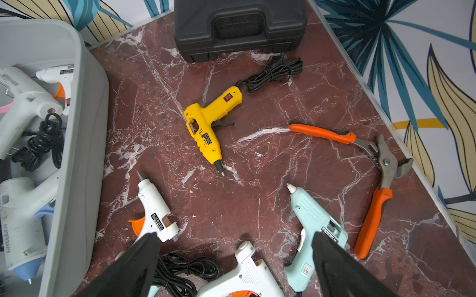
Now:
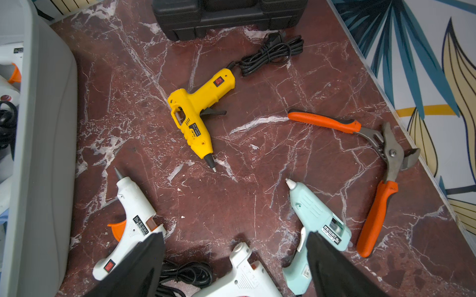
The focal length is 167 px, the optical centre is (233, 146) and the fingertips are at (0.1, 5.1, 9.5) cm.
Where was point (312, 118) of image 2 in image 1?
[311, 130]
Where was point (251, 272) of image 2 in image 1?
[254, 268]
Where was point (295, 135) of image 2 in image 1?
[296, 144]
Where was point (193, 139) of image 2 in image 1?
[205, 146]
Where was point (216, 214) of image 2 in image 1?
[223, 215]
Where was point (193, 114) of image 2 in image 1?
[205, 125]
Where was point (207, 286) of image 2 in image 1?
[214, 279]
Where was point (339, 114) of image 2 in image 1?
[336, 126]
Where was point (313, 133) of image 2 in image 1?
[312, 143]
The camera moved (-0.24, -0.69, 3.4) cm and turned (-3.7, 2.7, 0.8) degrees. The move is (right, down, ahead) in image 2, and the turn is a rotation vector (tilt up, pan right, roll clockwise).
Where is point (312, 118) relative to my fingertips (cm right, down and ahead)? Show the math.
Match in image 1: (311, 130)
Lens distortion: small, but non-square pixels can throw off triangulation
Estimated depth: about 25.4 cm
Right of the camera: about 12.0 cm
Down from the camera: about -3.9 cm
From the fingertips = (right, down, depth) - fingertips = (12.0, -3.9, 25.4) - (0.1, 5.1, 9.5) = (11.9, -9.0, 15.9) cm
Would the fingertips close on that exact spot? no
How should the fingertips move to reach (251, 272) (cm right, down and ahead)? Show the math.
Match in image 1: (254, 268)
Lens distortion: small
Corrected for the turn = (254, 268) rotated by (3.7, -2.7, -0.8) degrees = (247, 251)
Disparity in y = 251 - 272 = -21 px
Pixels from centre = 251 - 146 = 105 px
Depth = (focal length * move down - pixels from centre * move ahead) / disparity = (167 * (-0.69) - 105 * 3.4) / (-21) = (-115.23 - 357) / (-21) = -472.23 / (-21) = 22.5 cm
Right of the camera: about 2.4 cm
Down from the camera: about 15.9 cm
From the fingertips = (right, down, depth) - fingertips = (2.4, 15.9, 22.5) - (0.1, 5.1, 9.5) = (2.3, 10.8, 13.0) cm
Would the fingertips close on that exact spot? no
